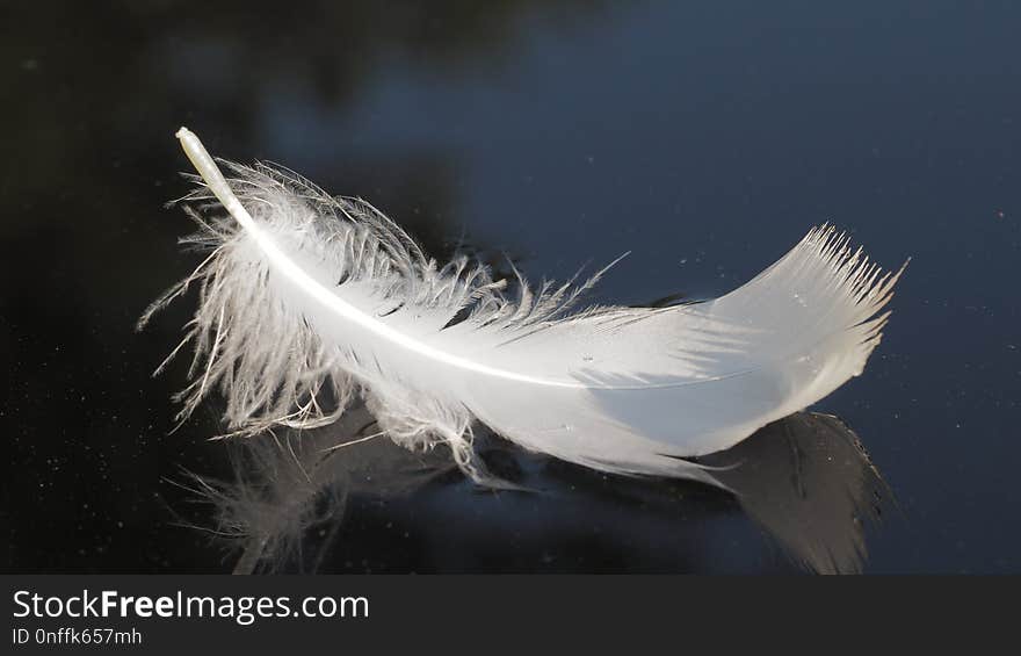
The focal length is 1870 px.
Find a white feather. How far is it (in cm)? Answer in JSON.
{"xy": [502, 343], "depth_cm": 21.0}
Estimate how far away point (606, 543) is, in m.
0.195
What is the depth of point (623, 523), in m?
0.197
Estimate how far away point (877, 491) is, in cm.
19.9
